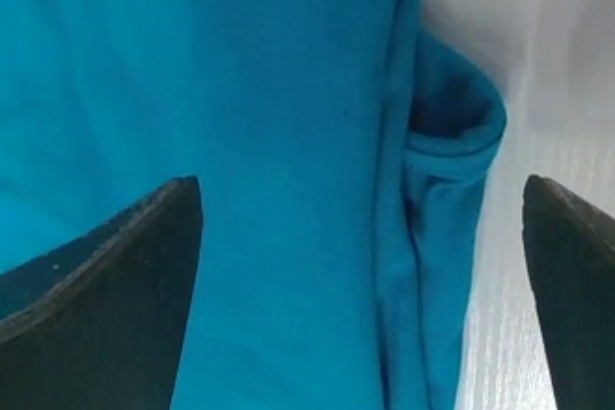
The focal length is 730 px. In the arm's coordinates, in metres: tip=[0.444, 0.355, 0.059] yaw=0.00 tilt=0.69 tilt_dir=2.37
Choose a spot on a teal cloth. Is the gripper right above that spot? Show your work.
Teal cloth: pixel (82, 36)
Spot straight below the gripper: (408, 139)
Error right in the image ≈ -0.103 m
Error up in the image ≈ 0.009 m
Image right, in the arm's axes = (cos(yaw), sin(yaw)) = (cos(0.00), sin(0.00)) = (1.000, 0.000)
Image up, in the arm's axes = (-sin(yaw), cos(yaw)) = (0.000, 1.000)
Move = error right · image right + error up · image up = -0.103 · (1.000, 0.000) + 0.009 · (0.000, 1.000) = (-0.103, 0.009) m
Goal = tip + move = (0.444, 0.355) + (-0.103, 0.009) = (0.341, 0.364) m
Length of the move = √((-0.103)² + 0.009²) = 0.103 m
Lined up (within 0.02 m)? 0.103 ≥ 0.02, so no
